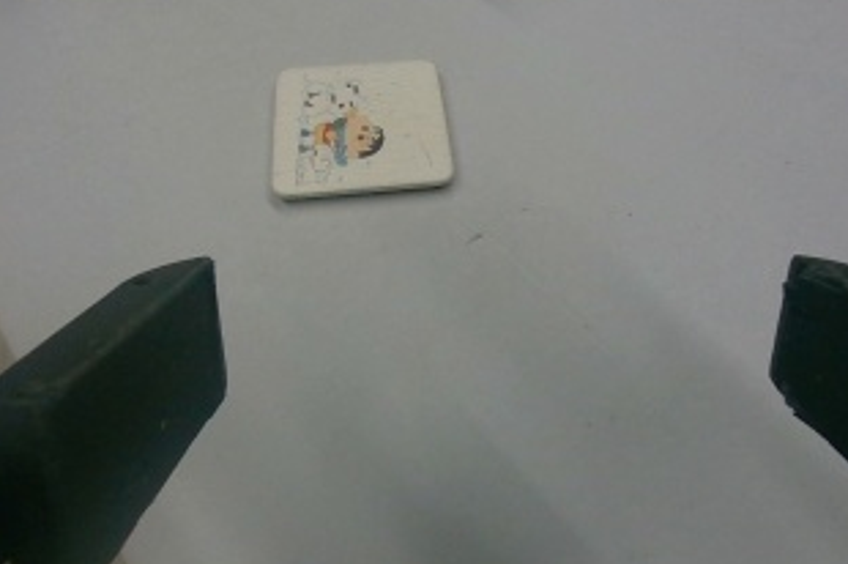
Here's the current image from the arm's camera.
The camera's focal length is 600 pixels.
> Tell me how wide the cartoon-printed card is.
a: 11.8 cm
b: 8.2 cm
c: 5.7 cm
c: 5.7 cm
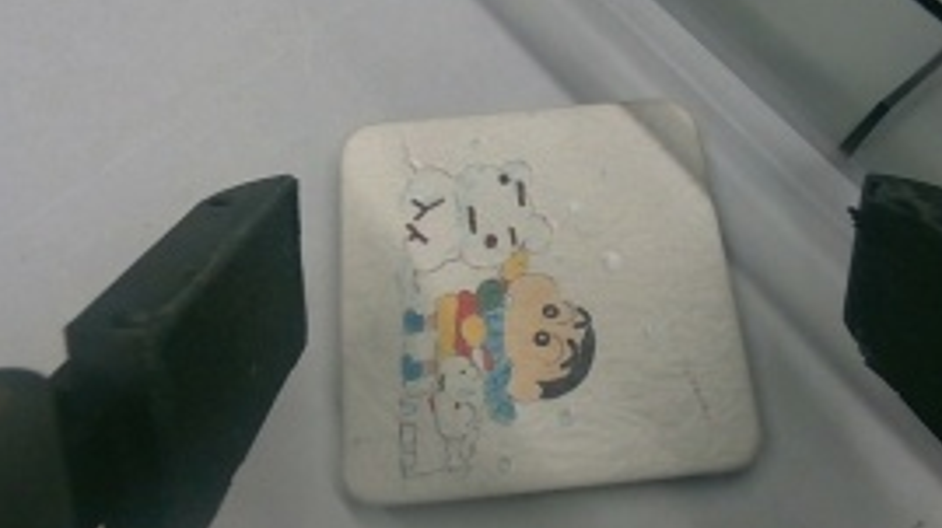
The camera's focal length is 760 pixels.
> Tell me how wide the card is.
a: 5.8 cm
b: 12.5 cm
a: 5.8 cm
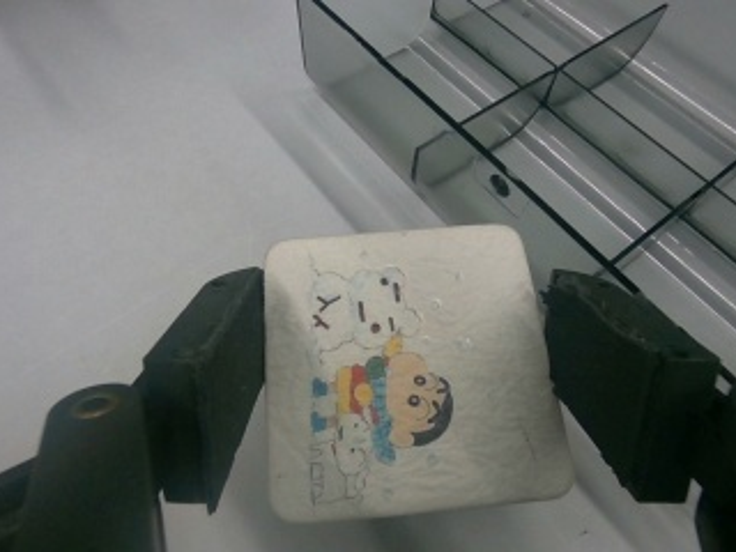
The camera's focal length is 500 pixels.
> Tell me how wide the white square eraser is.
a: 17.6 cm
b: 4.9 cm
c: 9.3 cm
b: 4.9 cm
